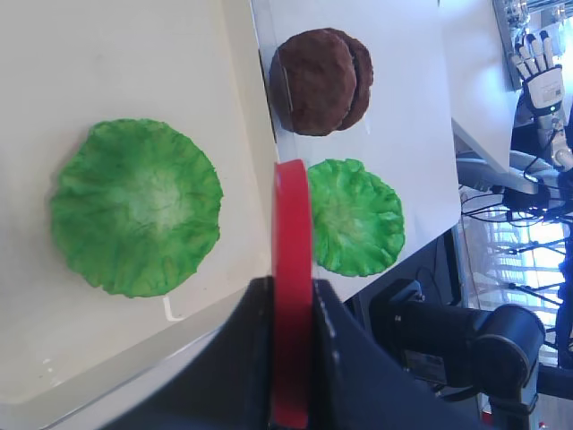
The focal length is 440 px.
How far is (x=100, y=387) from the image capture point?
0.280 m

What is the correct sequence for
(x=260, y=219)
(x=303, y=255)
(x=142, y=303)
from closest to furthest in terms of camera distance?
(x=303, y=255) → (x=142, y=303) → (x=260, y=219)

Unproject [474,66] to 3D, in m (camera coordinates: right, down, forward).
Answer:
(0.430, -0.298, 1.021)

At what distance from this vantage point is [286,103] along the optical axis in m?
0.403

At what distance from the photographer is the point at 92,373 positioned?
0.931 ft

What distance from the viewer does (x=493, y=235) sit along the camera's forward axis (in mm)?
3691

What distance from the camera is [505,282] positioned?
372.4cm

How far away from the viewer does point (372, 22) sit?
0.563 meters

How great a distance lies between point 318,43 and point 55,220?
9.30 inches

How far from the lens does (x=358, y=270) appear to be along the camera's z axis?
43.2 cm

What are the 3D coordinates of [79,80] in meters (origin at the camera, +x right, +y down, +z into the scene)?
(-0.134, -0.074, 0.285)

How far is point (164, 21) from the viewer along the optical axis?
0.332 m

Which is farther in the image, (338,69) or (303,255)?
(338,69)

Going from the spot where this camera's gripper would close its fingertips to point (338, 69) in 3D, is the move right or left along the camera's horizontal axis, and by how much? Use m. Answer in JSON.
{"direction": "right", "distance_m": 0.040}

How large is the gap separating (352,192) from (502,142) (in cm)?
92.6

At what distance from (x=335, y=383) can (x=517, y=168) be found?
142.3 cm

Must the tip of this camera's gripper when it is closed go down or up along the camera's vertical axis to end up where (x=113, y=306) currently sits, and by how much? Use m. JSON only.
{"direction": "down", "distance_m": 0.046}

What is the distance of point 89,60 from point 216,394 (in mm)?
280

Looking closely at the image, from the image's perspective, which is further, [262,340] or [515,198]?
[515,198]

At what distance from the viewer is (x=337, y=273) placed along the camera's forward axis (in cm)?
44.5

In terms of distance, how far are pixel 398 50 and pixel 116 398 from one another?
539 millimetres

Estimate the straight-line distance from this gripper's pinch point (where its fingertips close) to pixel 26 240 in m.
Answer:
0.206

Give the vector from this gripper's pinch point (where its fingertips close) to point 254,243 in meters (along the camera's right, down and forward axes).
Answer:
(-0.031, 0.015, 0.276)

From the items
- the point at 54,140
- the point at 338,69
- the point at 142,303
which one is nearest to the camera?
the point at 54,140

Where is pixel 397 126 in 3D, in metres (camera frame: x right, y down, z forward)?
(0.152, -0.096, 0.610)

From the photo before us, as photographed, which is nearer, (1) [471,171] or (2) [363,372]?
(2) [363,372]

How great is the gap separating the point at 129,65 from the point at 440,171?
541 mm
